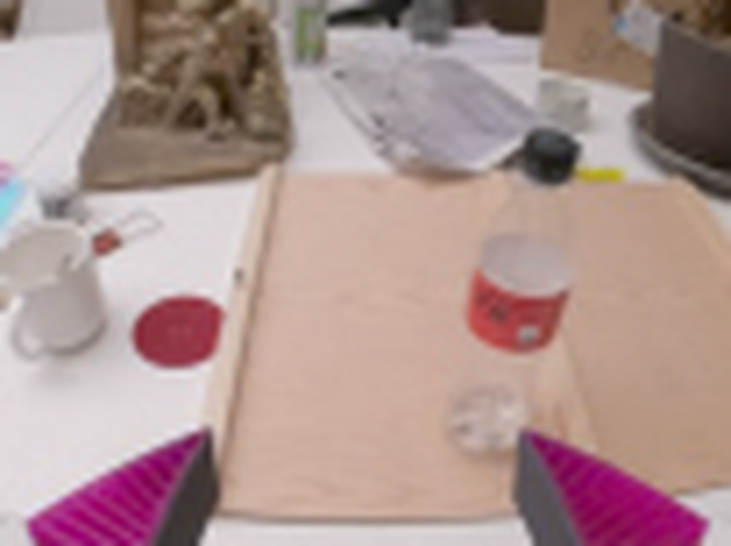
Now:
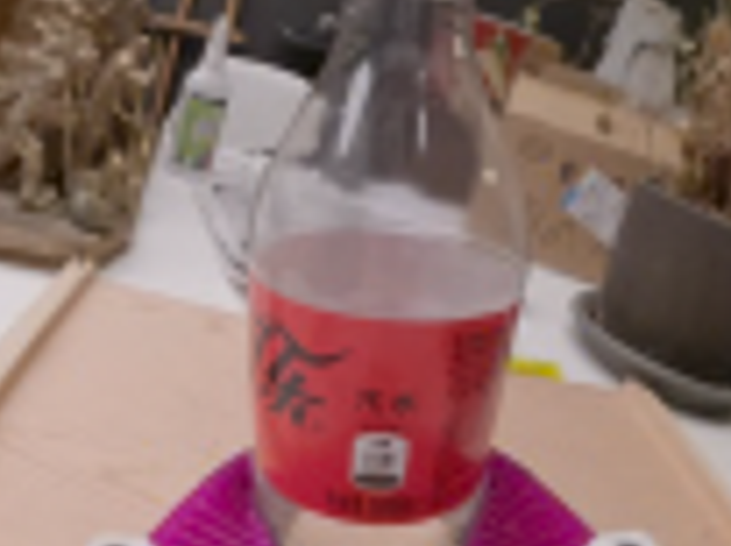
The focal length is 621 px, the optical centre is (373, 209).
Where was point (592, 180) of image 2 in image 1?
[635, 9]
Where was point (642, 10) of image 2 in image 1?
out of view
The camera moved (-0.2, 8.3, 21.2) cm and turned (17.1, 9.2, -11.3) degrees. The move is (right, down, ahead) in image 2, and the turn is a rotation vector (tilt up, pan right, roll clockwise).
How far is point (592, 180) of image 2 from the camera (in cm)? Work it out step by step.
In image 1: (635, 9)
Lens distortion: too large to triangulate
Depth ≈ 89.0 cm
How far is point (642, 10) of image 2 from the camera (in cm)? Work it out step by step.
In image 1: out of view, so can't triangulate
Depth ≈ 222.3 cm
